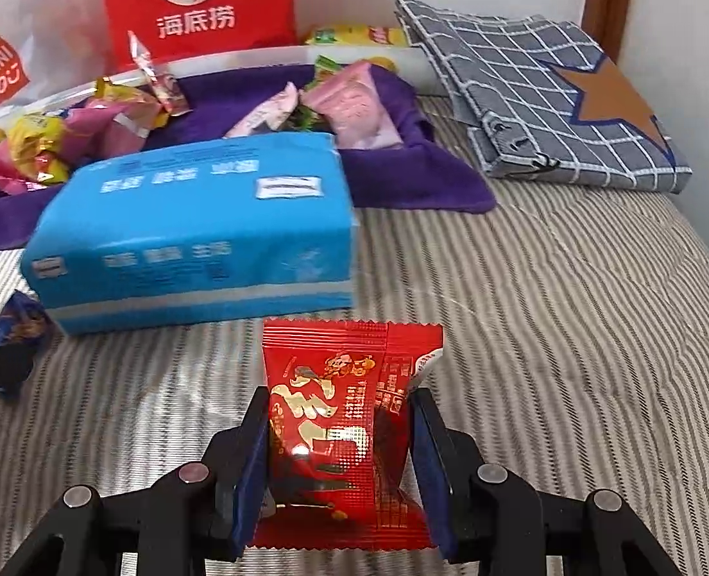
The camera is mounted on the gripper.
From this vantage point, how far off is the folded checked cloth at pixel (539, 86)?
A: 35 cm
B: 16 cm
A: 35 cm
Give the depth of point (484, 548) relative to the camera.
A: 4 cm
B: 6 cm
B: 6 cm
At what distance from the camera does the red snack packet at pixel (345, 426) appear?
A: 6 cm
B: 10 cm
C: 15 cm
D: 23 cm
B: 10 cm
Tell me the distance from the camera to point (412, 247).
A: 22 cm
B: 12 cm
C: 6 cm
A: 22 cm
Identify the one closer to the camera: point (625, 434) or point (389, 574).
A: point (389, 574)
B: point (625, 434)
A: point (389, 574)
Which is farther out, point (90, 183) or point (361, 85)?
A: point (90, 183)
B: point (361, 85)
B: point (361, 85)
Point (394, 527) is how far from the camera?
A: 5 cm
B: 9 cm
B: 9 cm
